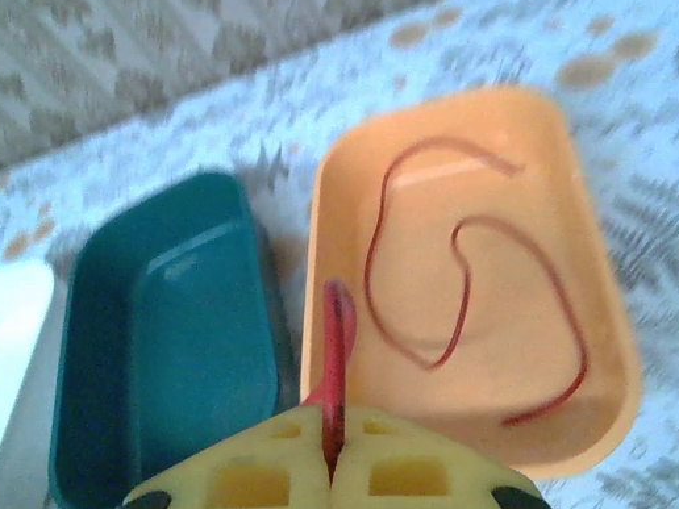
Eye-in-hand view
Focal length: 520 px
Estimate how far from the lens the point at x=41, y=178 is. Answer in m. 0.645
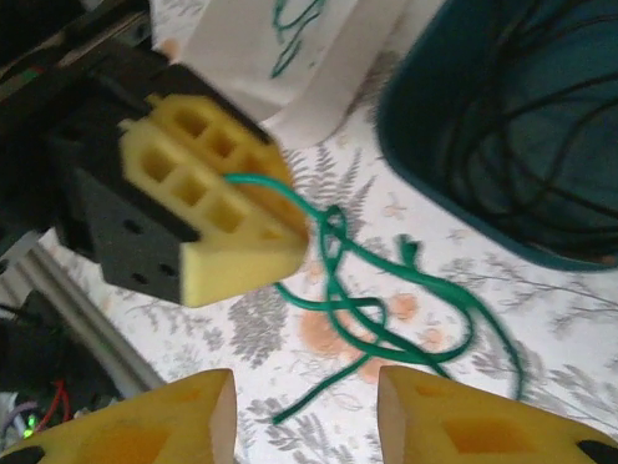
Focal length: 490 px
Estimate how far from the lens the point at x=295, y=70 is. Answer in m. 0.418
